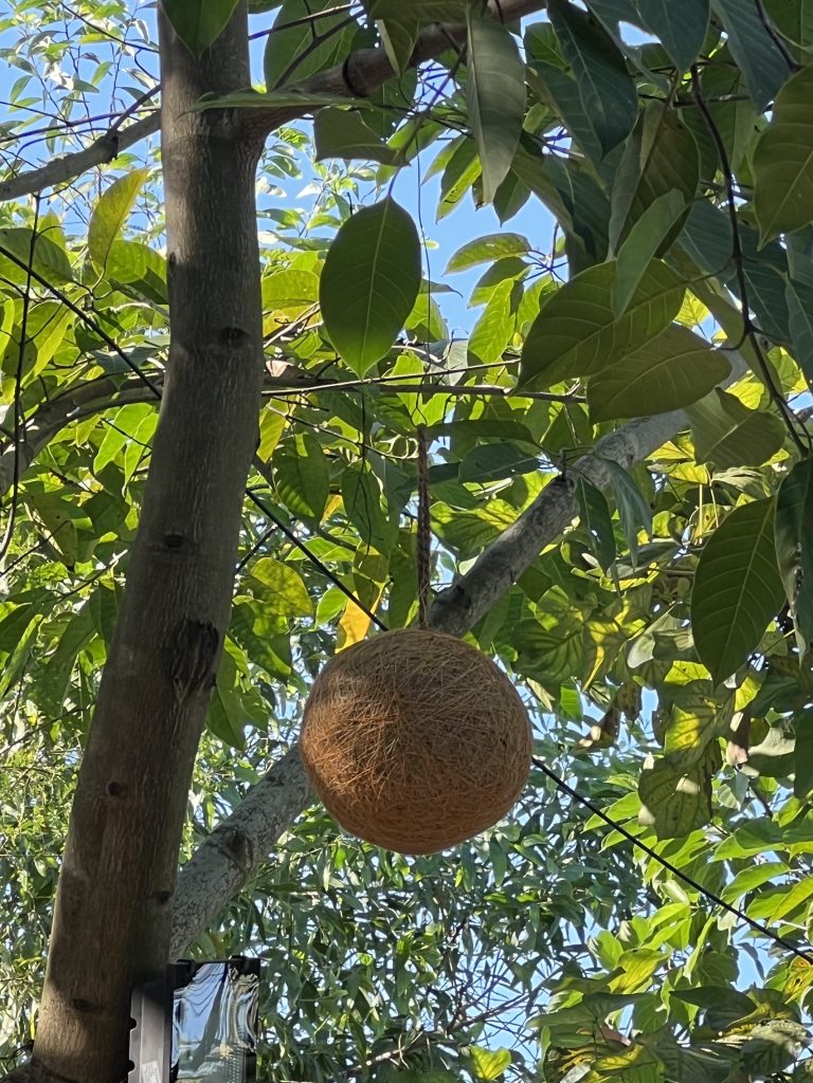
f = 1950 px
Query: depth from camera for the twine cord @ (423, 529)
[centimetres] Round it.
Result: 235
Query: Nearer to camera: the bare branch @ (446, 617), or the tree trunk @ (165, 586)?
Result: tree trunk
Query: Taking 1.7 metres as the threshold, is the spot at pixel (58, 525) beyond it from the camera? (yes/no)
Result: Yes
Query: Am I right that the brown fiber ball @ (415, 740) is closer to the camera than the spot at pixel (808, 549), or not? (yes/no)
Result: No
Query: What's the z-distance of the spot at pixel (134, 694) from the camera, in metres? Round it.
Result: 2.04
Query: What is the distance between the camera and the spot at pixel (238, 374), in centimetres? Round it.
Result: 212
